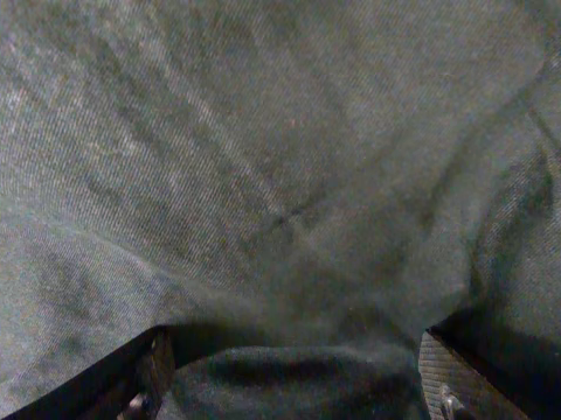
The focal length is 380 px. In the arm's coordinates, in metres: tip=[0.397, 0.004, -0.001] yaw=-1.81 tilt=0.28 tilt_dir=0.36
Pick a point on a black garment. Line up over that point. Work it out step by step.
Black garment: at (298, 175)
Going straight down, the gripper lands at: (297, 343)
Gap right in the image ≈ 0.000 m
Gap up in the image ≈ 0.043 m
Image right, in the arm's axes = (cos(yaw), sin(yaw)) = (cos(-1.81), sin(-1.81)) = (-0.237, -0.972)
Image up, in the arm's axes = (-sin(yaw), cos(yaw)) = (0.972, -0.237)
Move = gap right × image right + gap up × image up = 0.000 × (-0.237, -0.972) + 0.043 × (0.972, -0.237) = (0.042, -0.010) m
Goal = tip + move = (0.397, 0.004) + (0.042, -0.010) = (0.439, -0.006) m
Length of the move = √(0.042² + (-0.010)²) = 0.043 m
Lined up already (within 0.02 m)? 0.043 ≥ 0.02, so no
